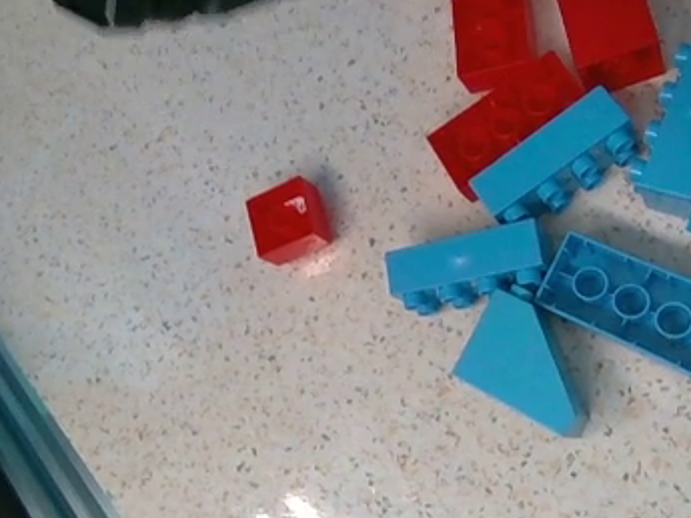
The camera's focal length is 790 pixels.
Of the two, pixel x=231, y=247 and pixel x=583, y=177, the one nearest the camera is pixel x=583, y=177.
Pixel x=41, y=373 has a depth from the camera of 17 inches.
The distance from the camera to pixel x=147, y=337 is 16 inches.
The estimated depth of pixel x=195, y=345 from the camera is 16 inches.
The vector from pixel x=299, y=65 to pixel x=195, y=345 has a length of 6 inches.
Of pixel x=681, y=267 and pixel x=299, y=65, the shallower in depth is pixel x=681, y=267.
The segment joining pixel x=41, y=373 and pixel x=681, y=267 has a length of 13 inches.
